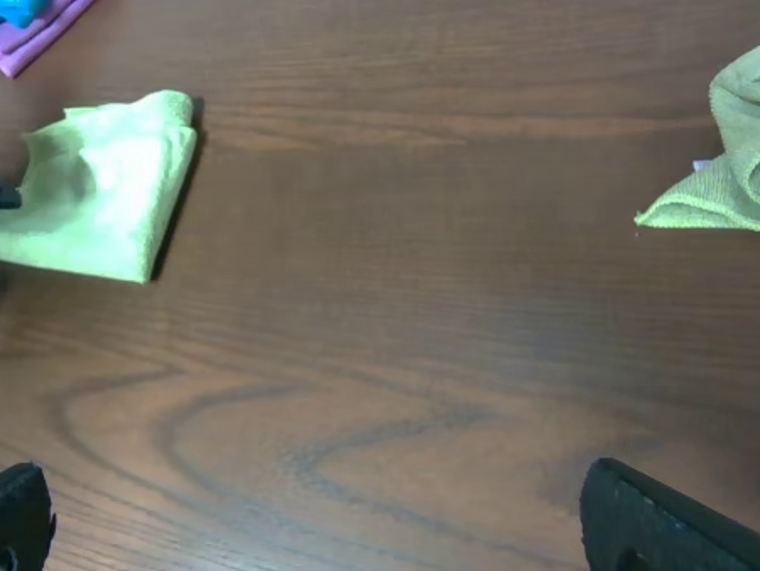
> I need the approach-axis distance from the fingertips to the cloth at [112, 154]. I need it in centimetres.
37.4
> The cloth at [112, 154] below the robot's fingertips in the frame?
no
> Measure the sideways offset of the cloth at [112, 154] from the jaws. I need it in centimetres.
left 15.9
